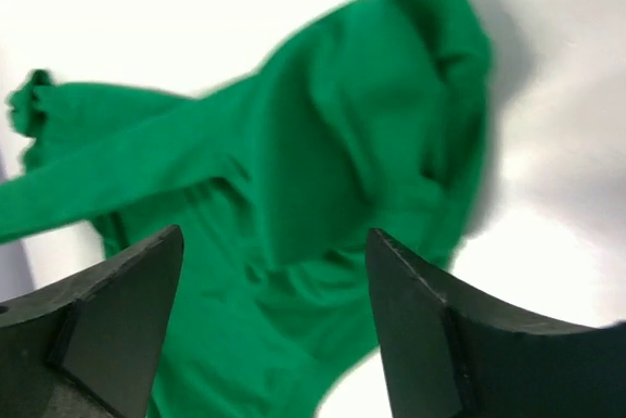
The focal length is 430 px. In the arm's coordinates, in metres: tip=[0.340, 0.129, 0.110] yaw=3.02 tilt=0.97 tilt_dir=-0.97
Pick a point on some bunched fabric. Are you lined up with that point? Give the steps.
Bunched fabric: pixel (344, 163)
Where the gripper would land, going straight down: (390, 198)
Gap right in the picture ≈ -0.017 m
Gap up in the picture ≈ 0.016 m
Picture right, in the arm's axes = (cos(yaw), sin(yaw)) = (cos(3.02), sin(3.02)) = (-0.993, 0.121)
Picture up, in the arm's axes = (-sin(yaw), cos(yaw)) = (-0.121, -0.993)
Move = gap right × picture right + gap up × picture up = -0.017 × (-0.993, 0.121) + 0.016 × (-0.121, -0.993) = (0.015, -0.018) m
Goal = tip + move = (0.340, 0.129) + (0.015, -0.018) = (0.355, 0.111) m
Distance to move = √(0.015² + (-0.018)²) = 0.023 m
Lined up (within 0.02 m)? 0.023 ≥ 0.02, so no
